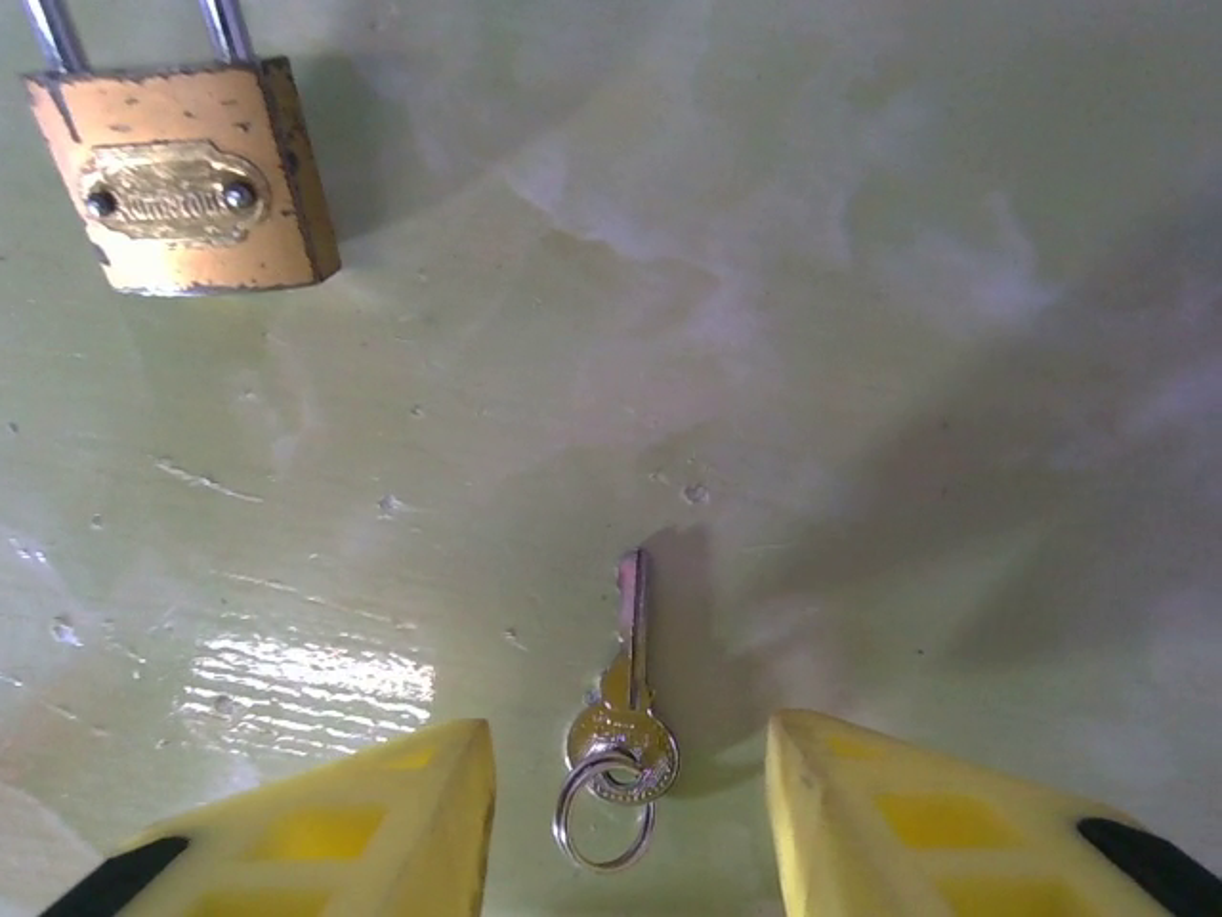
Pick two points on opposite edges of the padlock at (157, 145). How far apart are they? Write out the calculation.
True size ~ 3.0 cm
Endpoints: (60, 172), (300, 107)
Size in the image = sqrt((300 - 60)**2 + (172 - 107)**2) = 249 px
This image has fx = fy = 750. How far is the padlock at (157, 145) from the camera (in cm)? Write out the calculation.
Depth = focal length * true size / size in the image = 750 * 3.0 / 249 = 9.0 cm
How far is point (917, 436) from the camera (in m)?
0.10
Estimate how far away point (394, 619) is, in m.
0.10
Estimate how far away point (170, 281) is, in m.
0.09
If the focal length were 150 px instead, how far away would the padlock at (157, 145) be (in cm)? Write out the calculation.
Depth = focal length * true size / size in the image = 150 * 3.0 / 249 = 1.8 cm
